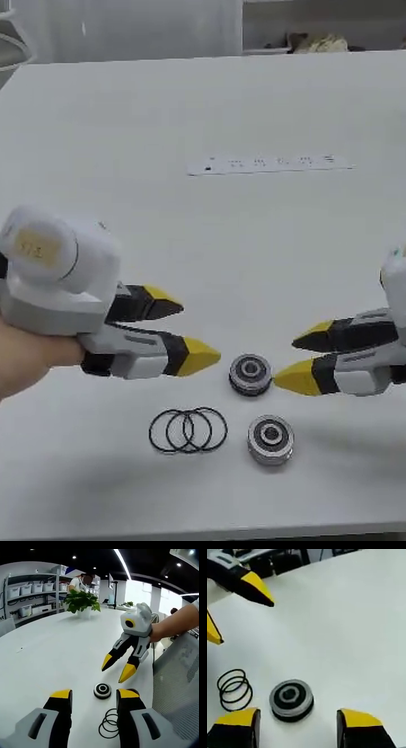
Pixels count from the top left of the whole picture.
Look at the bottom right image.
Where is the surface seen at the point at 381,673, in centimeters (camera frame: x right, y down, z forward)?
(8.3, 3.0, 18.0)

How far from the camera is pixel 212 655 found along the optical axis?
0.878 feet

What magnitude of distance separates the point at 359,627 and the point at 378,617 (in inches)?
1.69

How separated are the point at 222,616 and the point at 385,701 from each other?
0.41 m

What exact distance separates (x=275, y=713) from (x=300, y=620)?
185 mm

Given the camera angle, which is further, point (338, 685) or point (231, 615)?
point (231, 615)

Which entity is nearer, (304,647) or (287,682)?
(287,682)

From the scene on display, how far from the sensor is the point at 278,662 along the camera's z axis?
227mm

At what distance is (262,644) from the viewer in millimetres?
267

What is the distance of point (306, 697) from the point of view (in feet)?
0.51

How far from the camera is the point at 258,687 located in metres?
0.20

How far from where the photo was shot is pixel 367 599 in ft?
1.04

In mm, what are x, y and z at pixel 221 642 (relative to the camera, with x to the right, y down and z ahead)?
(-71, -4, 133)

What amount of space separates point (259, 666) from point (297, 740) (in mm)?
119

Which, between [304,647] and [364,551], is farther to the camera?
[364,551]

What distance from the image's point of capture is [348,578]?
0.43 meters

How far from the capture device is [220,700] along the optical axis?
18.6cm
